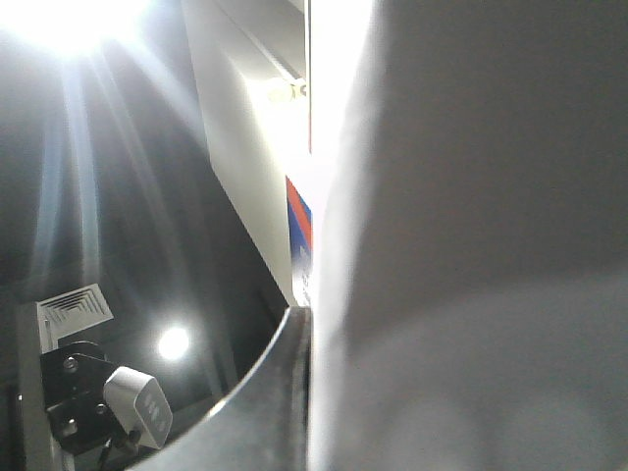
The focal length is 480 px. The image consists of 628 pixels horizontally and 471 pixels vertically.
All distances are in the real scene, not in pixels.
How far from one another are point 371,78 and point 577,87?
0.031 metres

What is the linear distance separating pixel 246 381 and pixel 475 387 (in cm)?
3.4

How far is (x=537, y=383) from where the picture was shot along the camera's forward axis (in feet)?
0.200

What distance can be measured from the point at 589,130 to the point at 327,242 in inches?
1.72

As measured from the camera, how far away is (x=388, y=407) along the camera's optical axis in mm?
65

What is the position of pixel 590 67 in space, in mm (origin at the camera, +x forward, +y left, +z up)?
(68, -38, 21)

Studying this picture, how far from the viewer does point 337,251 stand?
81 mm

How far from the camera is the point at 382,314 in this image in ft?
0.235

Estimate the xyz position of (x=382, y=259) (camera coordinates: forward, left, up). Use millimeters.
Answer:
(74, -10, -6)

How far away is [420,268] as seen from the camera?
0.071 m

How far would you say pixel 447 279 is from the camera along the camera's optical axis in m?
0.069

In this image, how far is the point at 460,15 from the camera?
73 millimetres

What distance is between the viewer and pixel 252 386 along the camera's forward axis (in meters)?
0.074

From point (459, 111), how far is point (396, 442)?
47mm

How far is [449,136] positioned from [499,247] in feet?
0.059

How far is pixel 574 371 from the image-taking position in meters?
0.061

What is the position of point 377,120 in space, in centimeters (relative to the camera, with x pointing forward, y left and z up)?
(8.1, -1.0, 1.7)

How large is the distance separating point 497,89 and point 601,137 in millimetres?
15
